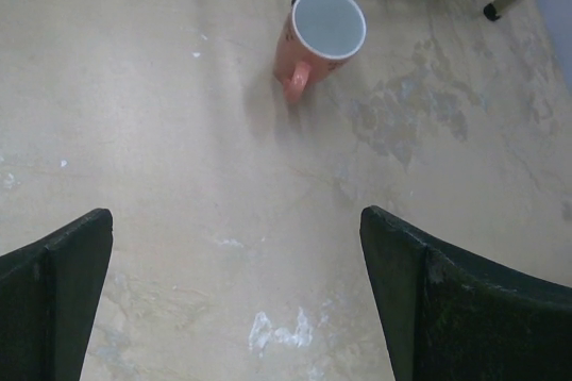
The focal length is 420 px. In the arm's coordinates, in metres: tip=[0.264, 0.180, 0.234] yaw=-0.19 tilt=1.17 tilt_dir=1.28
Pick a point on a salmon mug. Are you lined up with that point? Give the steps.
Salmon mug: pixel (324, 27)
Where the gripper would land if lowered vertically: (180, 257)
Offset right in the image ≈ 0.122 m
Offset up in the image ≈ 0.206 m
Image right, in the arm's axes = (cos(yaw), sin(yaw)) = (cos(-0.19), sin(-0.19)) = (0.982, -0.189)
Image up, in the arm's axes = (-sin(yaw), cos(yaw)) = (0.189, 0.982)
Move = offset right × image right + offset up × image up = 0.122 × (0.982, -0.189) + 0.206 × (0.189, 0.982) = (0.159, 0.179) m
Goal = tip + move = (0.264, 0.180) + (0.159, 0.179) = (0.423, 0.359) m
Distance to move = √(0.159² + 0.179²) = 0.239 m
Lined up (within 0.02 m)? 0.239 ≥ 0.02, so no
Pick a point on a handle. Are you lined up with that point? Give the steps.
Handle: pixel (293, 86)
Where the gripper would land if lowered vertically: (180, 257)
Offset right in the image ≈ 0.087 m
Offset up in the image ≈ 0.139 m
Image right, in the arm's axes = (cos(yaw), sin(yaw)) = (cos(-0.19), sin(-0.19)) = (0.982, -0.189)
Image up, in the arm's axes = (-sin(yaw), cos(yaw)) = (0.189, 0.982)
Move = offset right × image right + offset up × image up = 0.087 × (0.982, -0.189) + 0.139 × (0.189, 0.982) = (0.112, 0.120) m
Goal = tip + move = (0.264, 0.180) + (0.112, 0.120) = (0.376, 0.300) m
Distance to move = √(0.112² + 0.120²) = 0.164 m
Lined up (within 0.02 m)? 0.164 ≥ 0.02, so no
